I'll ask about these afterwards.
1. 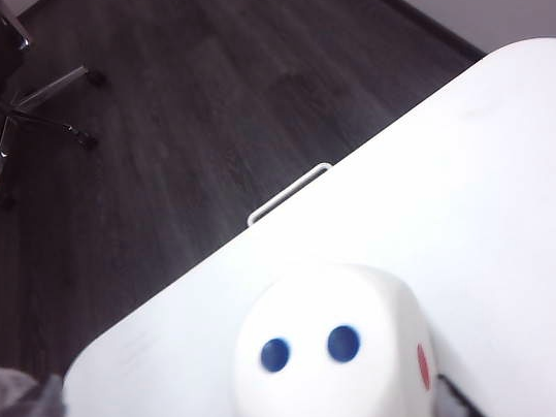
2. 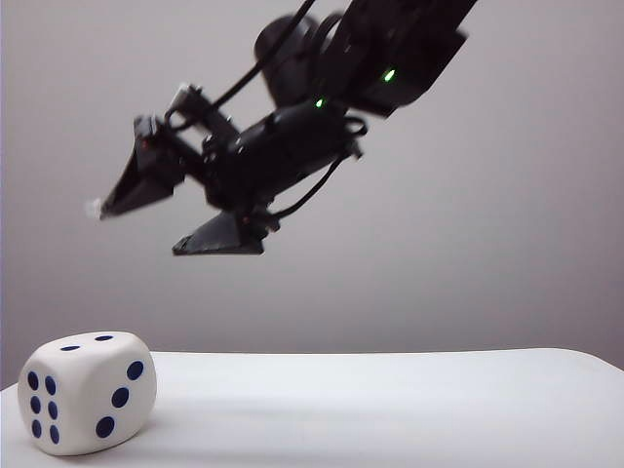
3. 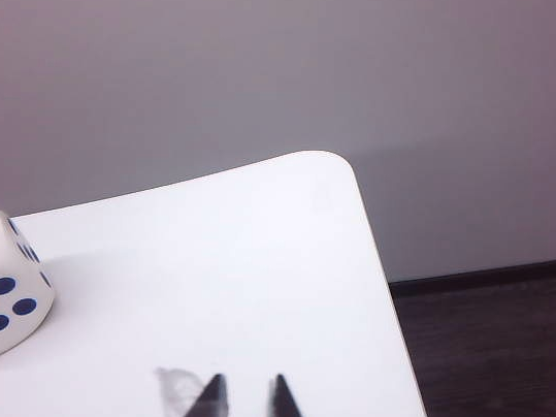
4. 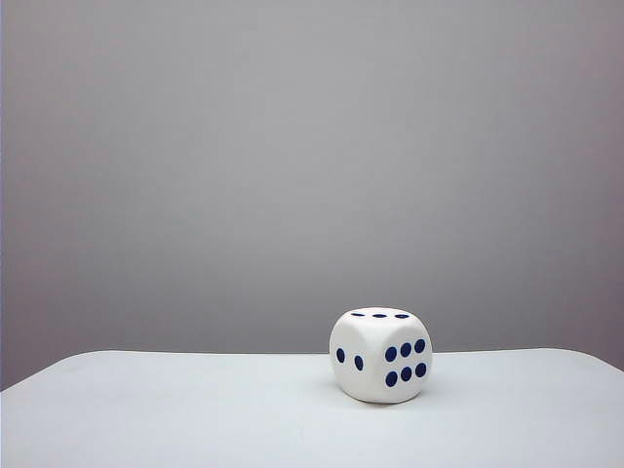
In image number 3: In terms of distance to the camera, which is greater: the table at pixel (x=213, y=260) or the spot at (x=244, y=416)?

The table at pixel (x=213, y=260).

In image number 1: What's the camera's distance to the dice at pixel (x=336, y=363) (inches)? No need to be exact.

8 in.

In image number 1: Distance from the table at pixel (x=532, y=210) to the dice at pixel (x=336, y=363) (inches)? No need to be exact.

7 in.

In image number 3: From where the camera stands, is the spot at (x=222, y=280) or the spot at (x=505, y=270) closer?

The spot at (x=222, y=280).

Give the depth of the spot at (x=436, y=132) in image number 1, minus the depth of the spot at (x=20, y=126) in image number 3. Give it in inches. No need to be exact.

-19 in.

